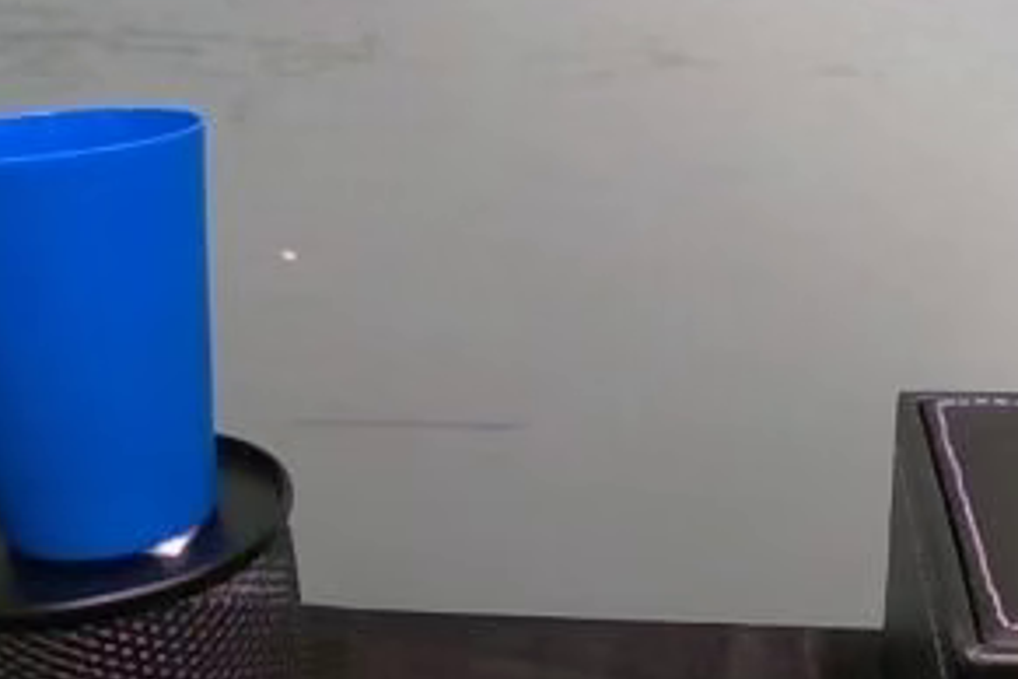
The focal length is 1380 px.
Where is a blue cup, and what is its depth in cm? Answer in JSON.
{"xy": [47, 232], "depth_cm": 24.3}
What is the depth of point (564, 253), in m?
0.67
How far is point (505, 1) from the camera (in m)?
0.62
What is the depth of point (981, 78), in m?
0.60
